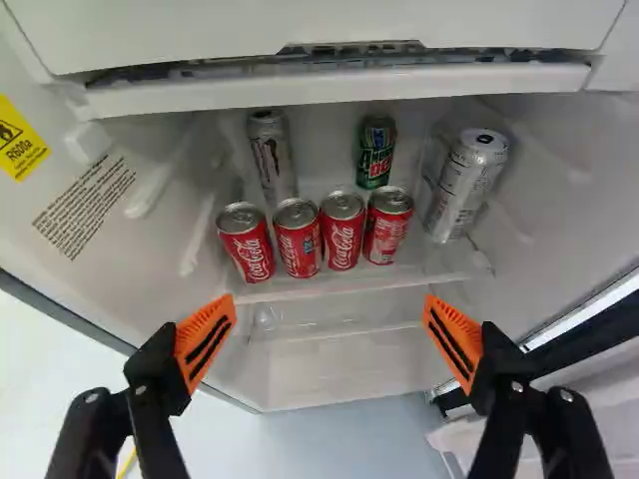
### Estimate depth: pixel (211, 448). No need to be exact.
Roughly 0.51 m

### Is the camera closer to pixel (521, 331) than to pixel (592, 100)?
No

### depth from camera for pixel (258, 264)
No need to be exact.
Roughly 0.31 m

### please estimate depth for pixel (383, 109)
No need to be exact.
Roughly 0.40 m

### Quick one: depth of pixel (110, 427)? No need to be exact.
Roughly 0.10 m

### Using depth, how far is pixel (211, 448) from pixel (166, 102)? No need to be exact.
Roughly 0.66 m

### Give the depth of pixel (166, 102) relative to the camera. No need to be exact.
Roughly 0.15 m

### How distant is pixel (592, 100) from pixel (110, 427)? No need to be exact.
Roughly 0.39 m

